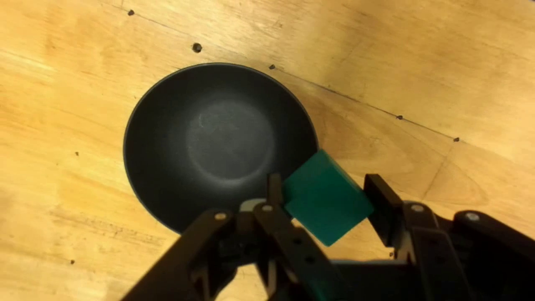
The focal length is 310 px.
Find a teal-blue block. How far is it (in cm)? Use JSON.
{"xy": [328, 198], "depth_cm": 14.7}
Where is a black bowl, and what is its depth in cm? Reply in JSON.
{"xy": [229, 137], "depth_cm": 32.5}
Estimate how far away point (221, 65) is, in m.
0.242
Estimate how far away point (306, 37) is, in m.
0.302
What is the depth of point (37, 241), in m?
0.376
